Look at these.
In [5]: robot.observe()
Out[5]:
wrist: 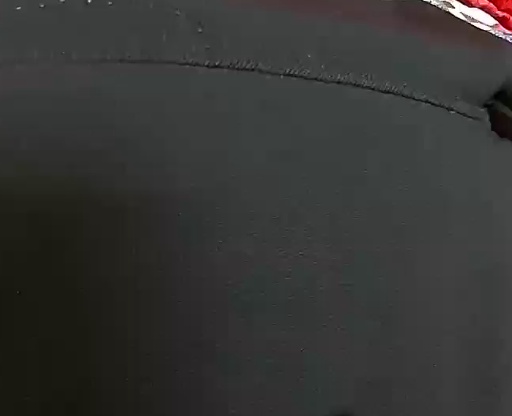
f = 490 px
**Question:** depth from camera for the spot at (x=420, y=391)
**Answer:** 12.8 cm

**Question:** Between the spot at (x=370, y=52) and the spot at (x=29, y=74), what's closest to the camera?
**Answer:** the spot at (x=29, y=74)

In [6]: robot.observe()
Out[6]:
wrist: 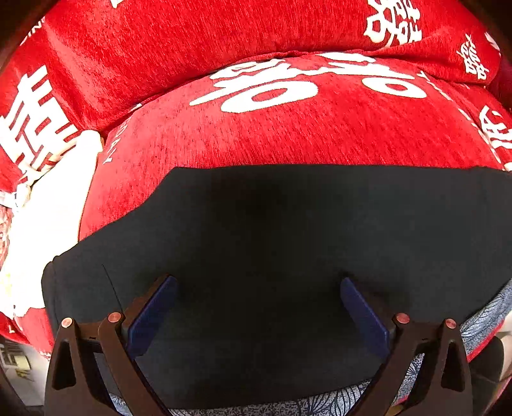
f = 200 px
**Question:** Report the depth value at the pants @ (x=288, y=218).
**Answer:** 12.0 cm

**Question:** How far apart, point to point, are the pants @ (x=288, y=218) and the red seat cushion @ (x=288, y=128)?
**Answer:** 8.8 cm

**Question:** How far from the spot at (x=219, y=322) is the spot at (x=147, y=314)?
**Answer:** 4.5 cm

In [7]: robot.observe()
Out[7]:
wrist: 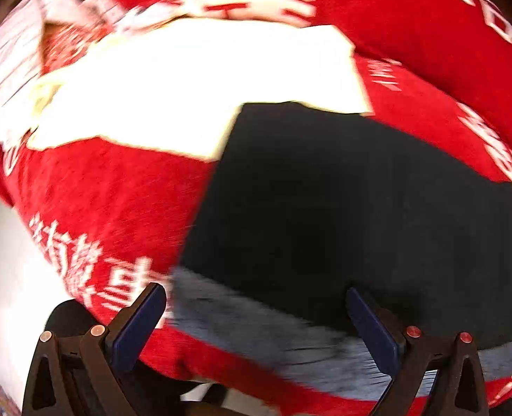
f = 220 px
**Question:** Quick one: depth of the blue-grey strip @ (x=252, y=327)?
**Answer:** 10.9 cm

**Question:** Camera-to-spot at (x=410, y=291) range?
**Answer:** 10.2 cm

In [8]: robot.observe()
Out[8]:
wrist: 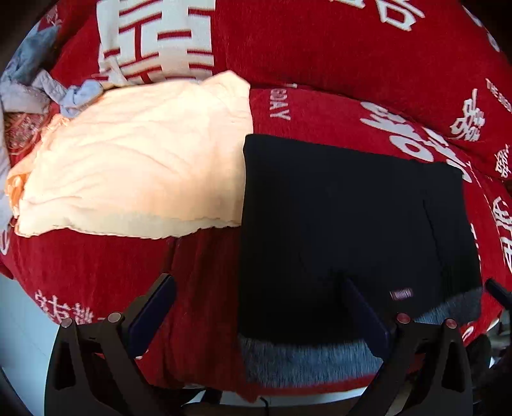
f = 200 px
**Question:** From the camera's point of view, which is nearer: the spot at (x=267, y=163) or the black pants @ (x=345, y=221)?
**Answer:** the black pants @ (x=345, y=221)

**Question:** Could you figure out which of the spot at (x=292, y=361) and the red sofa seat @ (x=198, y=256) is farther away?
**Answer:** the red sofa seat @ (x=198, y=256)

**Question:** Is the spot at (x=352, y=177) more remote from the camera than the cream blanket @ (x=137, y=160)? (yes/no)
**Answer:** no

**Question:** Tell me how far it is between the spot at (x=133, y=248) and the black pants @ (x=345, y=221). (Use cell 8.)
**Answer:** 20.4 cm

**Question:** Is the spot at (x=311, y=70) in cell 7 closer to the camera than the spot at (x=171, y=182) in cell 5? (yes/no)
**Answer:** no

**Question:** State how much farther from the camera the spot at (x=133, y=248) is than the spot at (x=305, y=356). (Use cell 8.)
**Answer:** 8.0 cm

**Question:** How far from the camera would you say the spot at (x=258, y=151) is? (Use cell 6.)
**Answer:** 15.2 cm

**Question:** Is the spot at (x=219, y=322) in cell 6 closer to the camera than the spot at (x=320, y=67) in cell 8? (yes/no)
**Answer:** yes

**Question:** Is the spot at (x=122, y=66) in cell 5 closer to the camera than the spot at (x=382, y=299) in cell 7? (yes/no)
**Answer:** no

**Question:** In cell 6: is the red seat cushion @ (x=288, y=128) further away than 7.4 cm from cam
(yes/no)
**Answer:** yes

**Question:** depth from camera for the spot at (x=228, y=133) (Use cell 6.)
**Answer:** 17.2 cm

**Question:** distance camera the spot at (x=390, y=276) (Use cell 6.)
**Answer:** 10.0 cm

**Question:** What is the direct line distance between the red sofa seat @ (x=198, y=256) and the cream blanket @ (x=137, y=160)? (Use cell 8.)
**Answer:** 16.2 cm

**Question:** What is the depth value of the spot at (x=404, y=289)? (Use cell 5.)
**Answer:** 14.1 cm

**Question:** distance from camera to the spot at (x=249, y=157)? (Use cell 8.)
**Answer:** 16.1 cm

